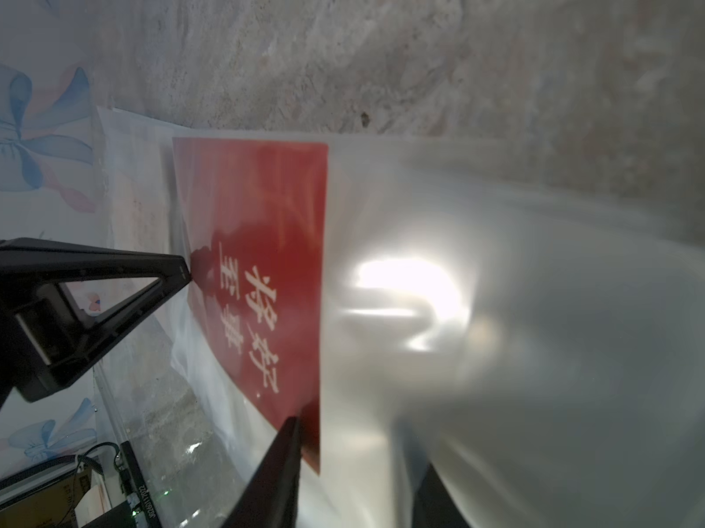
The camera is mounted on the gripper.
1. What is the direct line distance between point [127, 464] and point [482, 161] (mm)? Format: JSON
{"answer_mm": 560}
2. What is the direct line distance between point [276, 126] and point [426, 441] (mm)? Format: JSON
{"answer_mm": 138}
3. What is the direct line distance between point [527, 76] and point [701, 204] (mm)? Format: JSON
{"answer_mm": 44}
4. closer to camera: point [482, 161] or point [276, 126]? Format: JSON
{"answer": "point [482, 161]"}
5. What distance separates point [527, 76] from the camera (mm)? Format: JSON
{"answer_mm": 74}
